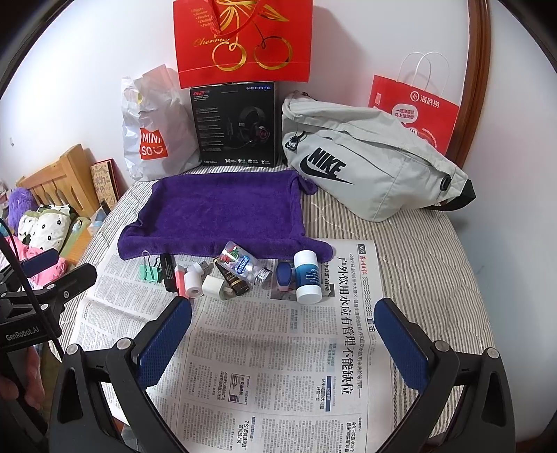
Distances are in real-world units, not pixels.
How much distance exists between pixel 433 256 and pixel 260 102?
0.507m

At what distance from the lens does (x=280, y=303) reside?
301 mm

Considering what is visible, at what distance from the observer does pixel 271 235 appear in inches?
15.14

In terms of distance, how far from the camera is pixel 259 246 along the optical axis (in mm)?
334

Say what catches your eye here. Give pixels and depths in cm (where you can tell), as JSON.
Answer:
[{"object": "towel", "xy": [216, 216], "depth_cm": 41.5}, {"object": "blue-and-white bottle", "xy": [308, 277], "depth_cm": 29.1}, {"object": "clear bottle", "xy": [244, 264]}]

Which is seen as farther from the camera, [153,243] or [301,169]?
[301,169]

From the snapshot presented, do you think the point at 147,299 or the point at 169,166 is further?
the point at 169,166

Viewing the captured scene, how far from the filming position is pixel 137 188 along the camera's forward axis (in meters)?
0.506

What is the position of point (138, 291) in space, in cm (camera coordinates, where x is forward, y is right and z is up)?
(29.7, -24.9, -9.3)

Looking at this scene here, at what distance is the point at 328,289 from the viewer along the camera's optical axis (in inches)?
12.40

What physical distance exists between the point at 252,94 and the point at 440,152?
0.507 meters

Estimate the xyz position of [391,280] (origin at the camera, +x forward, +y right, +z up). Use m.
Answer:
(0.325, 0.182, -0.073)

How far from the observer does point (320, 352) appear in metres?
0.244

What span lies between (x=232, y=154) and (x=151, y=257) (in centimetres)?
33.5

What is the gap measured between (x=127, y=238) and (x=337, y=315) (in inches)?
15.45

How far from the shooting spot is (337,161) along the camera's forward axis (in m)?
0.398

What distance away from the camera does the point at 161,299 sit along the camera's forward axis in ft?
0.960

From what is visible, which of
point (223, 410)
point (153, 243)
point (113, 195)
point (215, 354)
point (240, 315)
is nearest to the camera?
point (223, 410)
